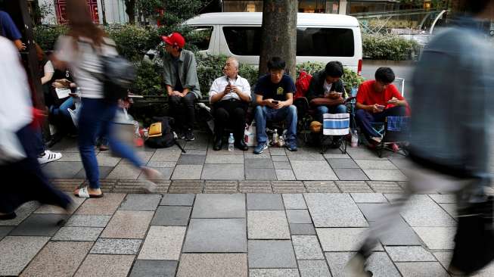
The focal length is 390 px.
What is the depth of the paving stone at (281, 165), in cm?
489.8
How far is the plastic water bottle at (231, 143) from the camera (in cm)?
548.6
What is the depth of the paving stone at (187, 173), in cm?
461.7
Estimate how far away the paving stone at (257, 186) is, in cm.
422.3
